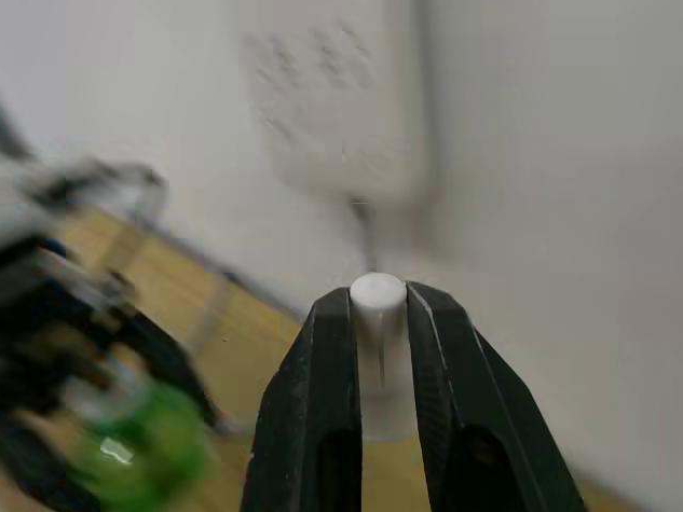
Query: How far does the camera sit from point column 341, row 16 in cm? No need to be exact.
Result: 17
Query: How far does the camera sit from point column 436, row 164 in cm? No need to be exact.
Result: 21
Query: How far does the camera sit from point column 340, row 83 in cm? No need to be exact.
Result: 18
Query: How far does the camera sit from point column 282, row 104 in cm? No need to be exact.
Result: 21
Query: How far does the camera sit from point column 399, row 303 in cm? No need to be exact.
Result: 9
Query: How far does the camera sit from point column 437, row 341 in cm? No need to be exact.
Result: 7
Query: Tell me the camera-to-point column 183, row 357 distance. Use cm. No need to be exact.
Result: 21
